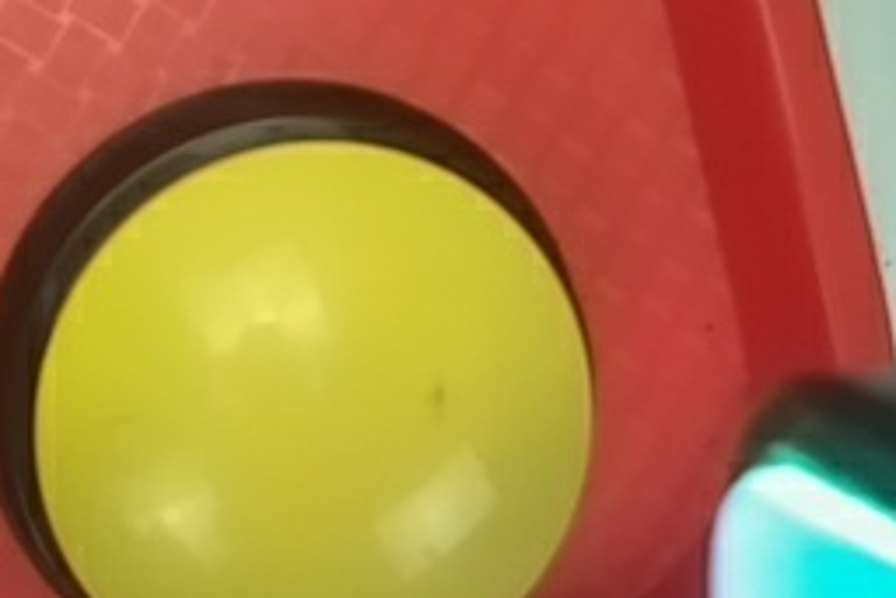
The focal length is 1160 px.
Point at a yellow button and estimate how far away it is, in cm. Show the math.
Pixel: (313, 386)
Edge pixels: (36, 421), (589, 421)
Apparent span = 589 − 36 = 553 px
True span ≈ 6.8 cm
Distance = focal length × true span / apparent span = 1160 × 6.8 / 553 = 14.3 cm
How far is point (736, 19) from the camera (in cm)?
17.1
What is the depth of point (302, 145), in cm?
14.0
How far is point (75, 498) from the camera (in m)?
0.14
